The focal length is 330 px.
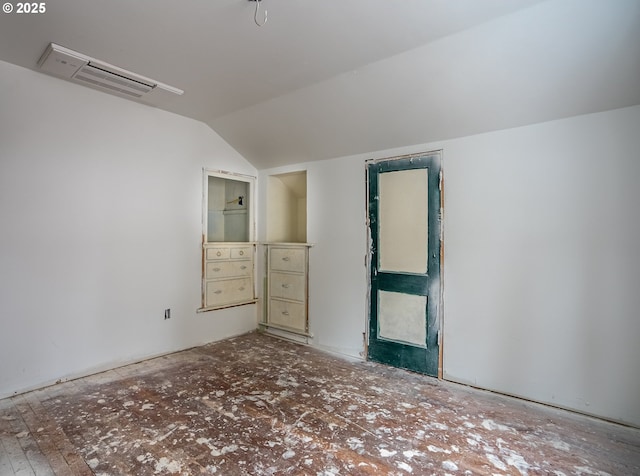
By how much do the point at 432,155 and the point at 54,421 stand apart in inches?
140

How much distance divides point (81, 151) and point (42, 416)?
2.13 metres

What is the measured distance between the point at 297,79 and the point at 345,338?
2.62 metres

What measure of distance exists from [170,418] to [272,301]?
2.15 m

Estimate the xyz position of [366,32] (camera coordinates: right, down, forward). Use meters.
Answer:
(0.30, -1.34, 2.14)

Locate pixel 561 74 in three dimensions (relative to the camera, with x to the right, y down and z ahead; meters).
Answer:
(1.59, -1.08, 2.17)

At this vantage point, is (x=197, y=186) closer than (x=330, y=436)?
No

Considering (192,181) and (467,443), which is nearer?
(467,443)

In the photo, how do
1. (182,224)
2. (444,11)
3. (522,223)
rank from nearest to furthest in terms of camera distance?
(444,11) → (522,223) → (182,224)

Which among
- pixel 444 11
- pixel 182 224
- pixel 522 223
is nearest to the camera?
pixel 444 11

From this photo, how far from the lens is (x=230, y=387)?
2740mm

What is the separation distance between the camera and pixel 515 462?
1826 mm

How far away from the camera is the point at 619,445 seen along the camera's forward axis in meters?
2.00

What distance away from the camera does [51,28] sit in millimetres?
2145

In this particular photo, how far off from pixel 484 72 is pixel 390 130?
926 millimetres

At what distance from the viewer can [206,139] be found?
393 cm

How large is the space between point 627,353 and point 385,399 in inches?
65.5

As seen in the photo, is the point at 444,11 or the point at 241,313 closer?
the point at 444,11

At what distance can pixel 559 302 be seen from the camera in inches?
96.2

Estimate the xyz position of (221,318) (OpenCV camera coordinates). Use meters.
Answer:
(-1.22, 1.00, 4.08)

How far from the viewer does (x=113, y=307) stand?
124 inches

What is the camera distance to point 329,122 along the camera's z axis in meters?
3.25

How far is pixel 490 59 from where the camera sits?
2223mm
